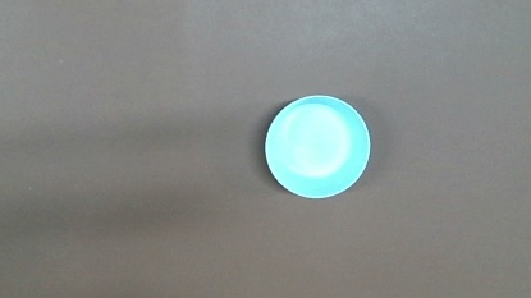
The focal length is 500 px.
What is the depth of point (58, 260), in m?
0.65
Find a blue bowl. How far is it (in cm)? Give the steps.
Position in the image: (317, 149)
Edge pixels: (264, 147), (370, 147)
Apparent size = 370 - 264 = 106 px
Actual size: about 12.5 cm
Depth = focal length * actual size / apparent size = 500 * 12.5 / 106 = 59.0 cm
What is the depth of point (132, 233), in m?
0.64
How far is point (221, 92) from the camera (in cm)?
60.7
